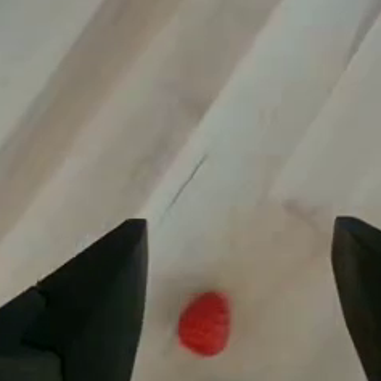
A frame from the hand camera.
Prompt: Along the viewing direction, how far away is the small red berry seen at <204, 325>? Give it in millimetres. Number only.
Response: 236

Prompt: Along the viewing direction, how far away is pixel <261, 298>? Give it in millimetres. Number only.
Response: 243

Prompt: Along the viewing direction, how far away is pixel <126, 103>? Give it in millimetres. Number only.
Response: 254

Prompt: Along the viewing direction, how far away is pixel <159, 3>? Give it in millimetres. Number only.
Response: 262

Prompt: Along the viewing direction, how far away is pixel <339, 89>? Give it in millimetres. Number only.
Response: 258

Prompt: Along the viewing direction, how far away is pixel <89, 369>? Give it in millimetres. Number only.
Response: 69

Prompt: depth from camera for pixel <92, 309>
Give it in millimetres. Number only.
Response: 69

